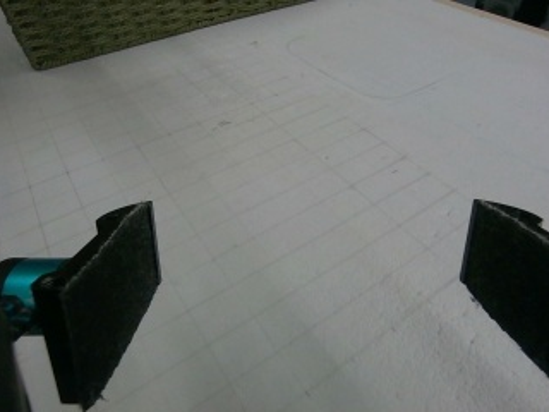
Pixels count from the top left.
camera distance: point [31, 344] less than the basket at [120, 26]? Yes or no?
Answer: yes
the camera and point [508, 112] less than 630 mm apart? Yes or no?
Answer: yes
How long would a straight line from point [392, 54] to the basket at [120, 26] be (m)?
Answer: They're about 0.263 m apart.
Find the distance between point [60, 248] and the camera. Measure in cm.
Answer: It's 19.9 cm away.
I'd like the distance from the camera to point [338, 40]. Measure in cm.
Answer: Around 37.6 cm.
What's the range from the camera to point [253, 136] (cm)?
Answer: Maybe 26.5 cm.
